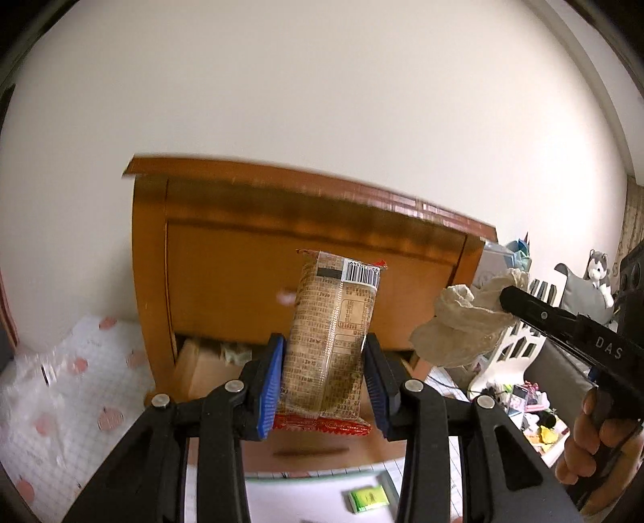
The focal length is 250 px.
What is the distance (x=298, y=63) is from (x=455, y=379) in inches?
36.72

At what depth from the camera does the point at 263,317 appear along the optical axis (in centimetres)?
28.5

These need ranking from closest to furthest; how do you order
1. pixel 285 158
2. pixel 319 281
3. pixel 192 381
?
pixel 319 281, pixel 192 381, pixel 285 158

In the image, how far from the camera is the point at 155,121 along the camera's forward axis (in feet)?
1.27

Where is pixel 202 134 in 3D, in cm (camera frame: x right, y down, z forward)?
(-25.4, -29.9, 42.8)

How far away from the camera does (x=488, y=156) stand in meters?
0.56

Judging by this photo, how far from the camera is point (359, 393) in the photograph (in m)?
0.10

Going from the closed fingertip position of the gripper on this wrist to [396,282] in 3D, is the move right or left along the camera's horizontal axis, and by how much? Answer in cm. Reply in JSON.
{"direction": "right", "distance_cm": 9.7}

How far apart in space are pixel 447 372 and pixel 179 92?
1020 millimetres

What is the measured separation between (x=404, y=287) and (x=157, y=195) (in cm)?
31.0

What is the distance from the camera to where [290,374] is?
0.335ft

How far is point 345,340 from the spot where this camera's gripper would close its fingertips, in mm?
26

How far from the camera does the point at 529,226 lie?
0.71 meters

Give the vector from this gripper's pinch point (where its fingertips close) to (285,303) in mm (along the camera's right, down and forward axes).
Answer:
(-39, 0, 153)

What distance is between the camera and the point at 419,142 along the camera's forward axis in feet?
1.70

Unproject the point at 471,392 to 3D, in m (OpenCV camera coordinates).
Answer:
(0.455, 0.356, 0.581)

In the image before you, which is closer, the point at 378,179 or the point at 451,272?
the point at 451,272

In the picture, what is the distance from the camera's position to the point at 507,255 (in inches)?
22.27

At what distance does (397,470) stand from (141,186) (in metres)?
0.60

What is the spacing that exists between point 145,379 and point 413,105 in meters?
0.91

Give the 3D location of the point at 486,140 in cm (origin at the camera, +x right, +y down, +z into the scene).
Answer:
(49.9, -40.3, 53.9)

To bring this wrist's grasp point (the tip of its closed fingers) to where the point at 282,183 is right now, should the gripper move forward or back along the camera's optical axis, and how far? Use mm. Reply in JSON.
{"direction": "forward", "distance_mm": 72}

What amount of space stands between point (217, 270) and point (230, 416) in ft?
0.70

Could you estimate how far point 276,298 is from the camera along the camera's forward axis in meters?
0.28

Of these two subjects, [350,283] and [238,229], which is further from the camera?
[238,229]

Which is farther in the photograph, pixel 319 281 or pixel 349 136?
pixel 349 136

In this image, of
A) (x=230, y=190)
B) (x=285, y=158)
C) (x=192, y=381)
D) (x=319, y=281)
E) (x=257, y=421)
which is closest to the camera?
(x=257, y=421)
